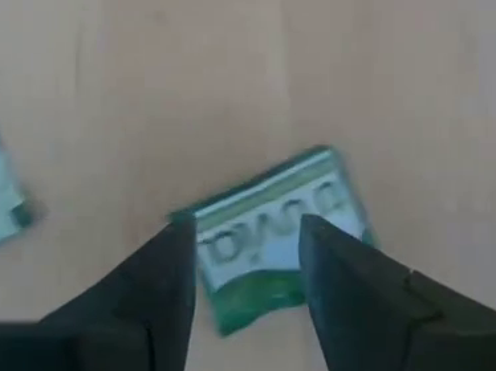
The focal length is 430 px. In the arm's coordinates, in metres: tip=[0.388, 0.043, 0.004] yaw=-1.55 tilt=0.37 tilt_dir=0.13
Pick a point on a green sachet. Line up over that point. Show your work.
Green sachet: pixel (248, 217)
Where the gripper would land: (240, 228)
Gap right in the picture ≈ 0.002 m
Gap up in the picture ≈ 0.003 m
Picture right, in the arm's axes = (cos(yaw), sin(yaw)) = (cos(-1.55), sin(-1.55)) = (0.021, -1.000)
Picture up, in the arm's axes = (-sin(yaw), cos(yaw)) = (1.000, 0.021)
Move = gap right * picture right + gap up * picture up = 0.002 * (0.021, -1.000) + 0.003 * (1.000, 0.021) = (0.003, -0.002) m
New position = tip + move = (0.388, 0.043) + (0.003, -0.002) = (0.391, 0.041) m
Length of the move = sqrt(0.003^2 + (-0.002)^2) = 0.004 m
Lined up before the move (within 0.02 m)? 0.004 < 0.02, so yes
